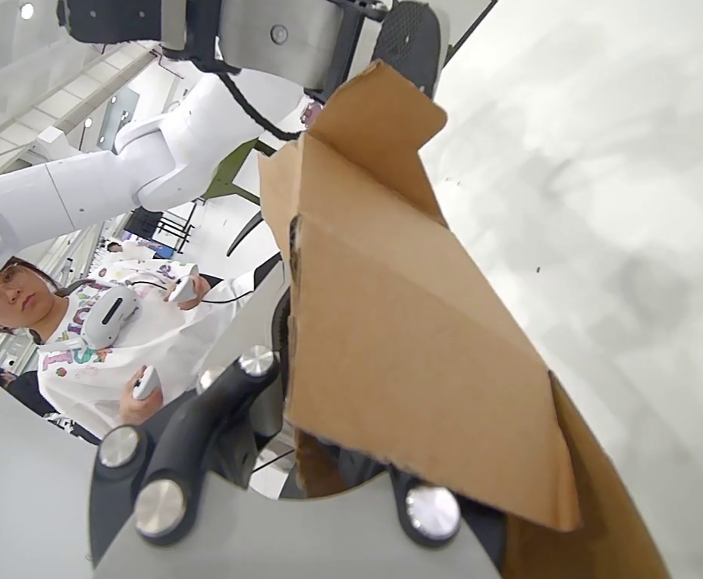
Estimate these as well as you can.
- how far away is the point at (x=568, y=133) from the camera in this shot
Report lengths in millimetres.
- Looks like 294 mm.
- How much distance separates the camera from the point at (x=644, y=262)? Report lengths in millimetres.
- Close to 226 mm.
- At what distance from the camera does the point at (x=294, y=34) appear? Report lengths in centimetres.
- Estimated at 15.6 cm.
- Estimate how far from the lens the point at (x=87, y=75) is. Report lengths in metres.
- About 4.656 m.
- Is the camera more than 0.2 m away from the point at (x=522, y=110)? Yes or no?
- Yes
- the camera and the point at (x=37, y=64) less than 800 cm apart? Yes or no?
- Yes
